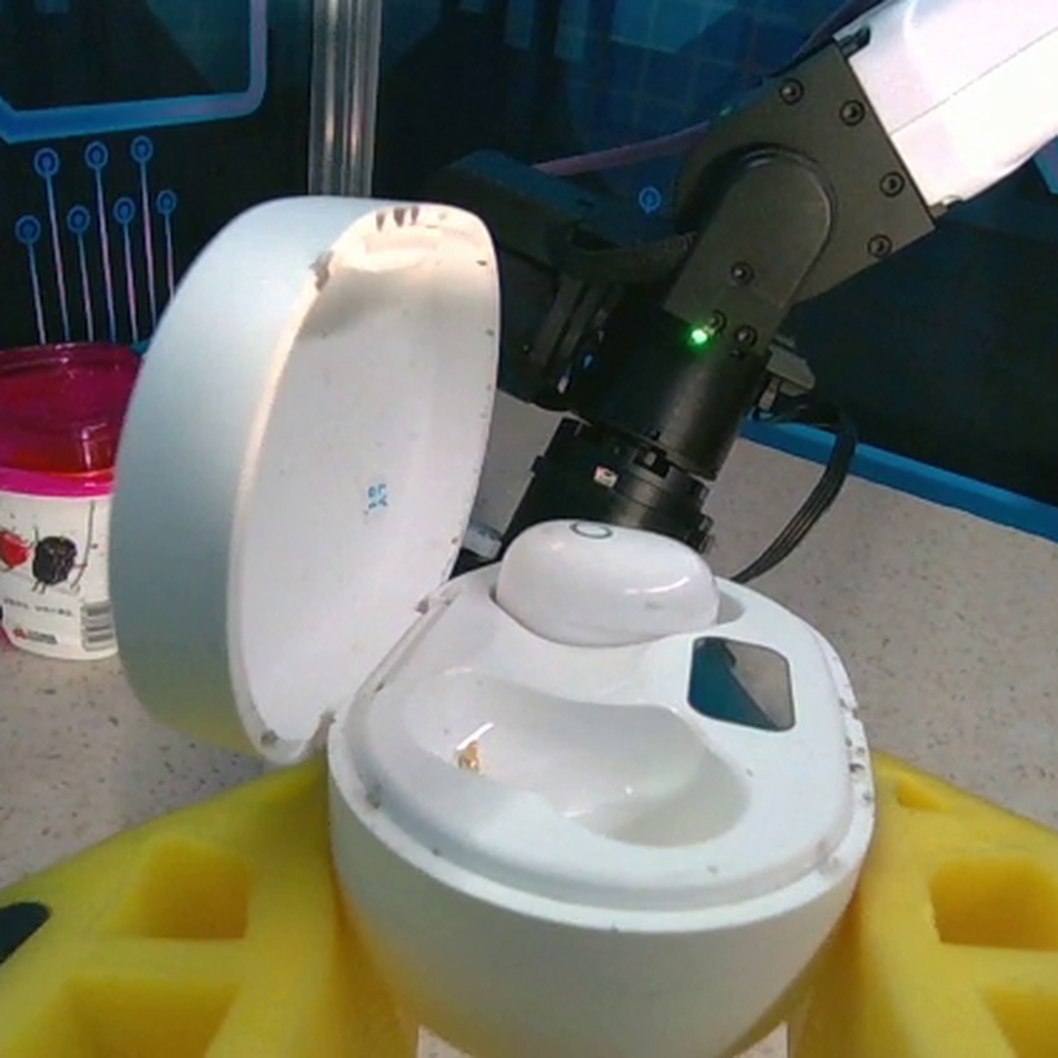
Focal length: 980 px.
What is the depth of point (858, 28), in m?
0.268
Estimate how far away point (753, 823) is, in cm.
6.0
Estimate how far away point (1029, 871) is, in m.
0.066
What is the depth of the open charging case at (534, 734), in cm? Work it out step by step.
Actual size ≈ 5.6 cm
Endpoints: (175, 299), (768, 1016)
Size in pixels = √((768 - 175)² + (1016 - 299)²) = 930 px
Depth = focal length × actual size / size in pixels = 980 × 5.6 / 930 = 5.9 cm
